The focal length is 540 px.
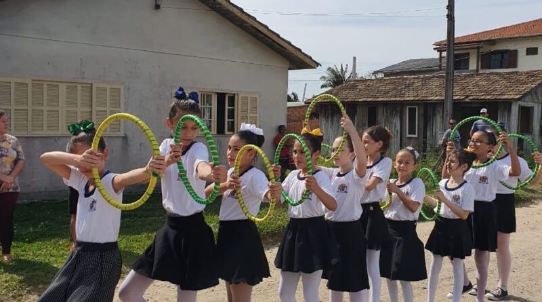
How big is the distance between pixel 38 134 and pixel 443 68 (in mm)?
36202

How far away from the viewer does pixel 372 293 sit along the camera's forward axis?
214 inches

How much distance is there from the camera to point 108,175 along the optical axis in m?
4.09

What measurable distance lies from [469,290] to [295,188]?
3.28m

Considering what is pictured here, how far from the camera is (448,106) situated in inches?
751

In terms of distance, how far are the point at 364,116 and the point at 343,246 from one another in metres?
21.7

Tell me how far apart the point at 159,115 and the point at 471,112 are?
1526 centimetres

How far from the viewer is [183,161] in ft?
14.4

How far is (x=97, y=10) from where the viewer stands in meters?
12.5

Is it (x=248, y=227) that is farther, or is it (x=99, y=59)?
(x=99, y=59)

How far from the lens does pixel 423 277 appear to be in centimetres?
546

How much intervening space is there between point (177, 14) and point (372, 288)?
10.6 meters

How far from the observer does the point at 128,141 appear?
13.3m

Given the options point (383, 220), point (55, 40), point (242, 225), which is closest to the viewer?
point (242, 225)

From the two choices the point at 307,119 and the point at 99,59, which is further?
the point at 99,59

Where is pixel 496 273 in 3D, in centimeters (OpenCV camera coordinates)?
(324, 175, 776)

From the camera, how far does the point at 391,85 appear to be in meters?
26.6

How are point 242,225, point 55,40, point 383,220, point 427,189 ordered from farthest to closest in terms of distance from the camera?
point 427,189 > point 55,40 > point 383,220 > point 242,225

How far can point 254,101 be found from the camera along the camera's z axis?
52.9ft

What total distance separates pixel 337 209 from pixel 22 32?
9063mm

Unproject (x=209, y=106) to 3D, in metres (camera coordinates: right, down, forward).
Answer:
(-1.72, -1.25, 15.13)

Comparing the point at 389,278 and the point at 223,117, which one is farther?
the point at 223,117

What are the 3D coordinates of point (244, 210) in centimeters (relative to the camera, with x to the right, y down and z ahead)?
(-22, 48, 441)
